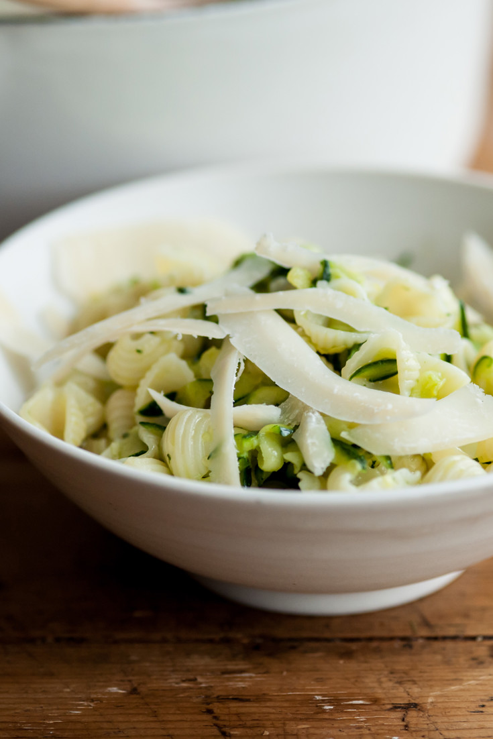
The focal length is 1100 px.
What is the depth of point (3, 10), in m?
0.444
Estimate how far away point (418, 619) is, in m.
0.357
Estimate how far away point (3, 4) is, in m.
0.441
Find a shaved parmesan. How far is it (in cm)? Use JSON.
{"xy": [340, 312], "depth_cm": 34.8}
